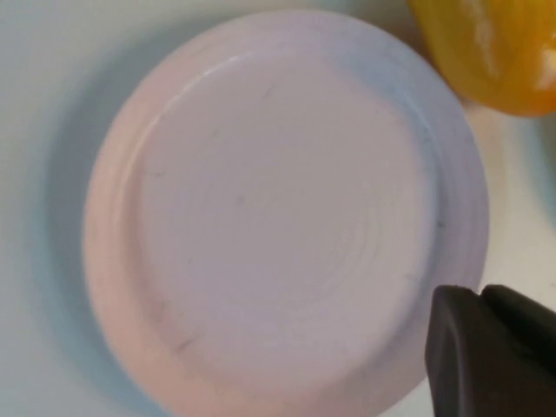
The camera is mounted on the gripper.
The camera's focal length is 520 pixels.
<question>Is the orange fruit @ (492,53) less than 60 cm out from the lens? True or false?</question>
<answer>true</answer>
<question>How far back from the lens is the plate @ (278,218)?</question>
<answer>25.2 cm</answer>
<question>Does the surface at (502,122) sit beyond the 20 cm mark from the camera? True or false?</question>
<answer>true</answer>
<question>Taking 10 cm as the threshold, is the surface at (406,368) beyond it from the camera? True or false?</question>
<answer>true</answer>
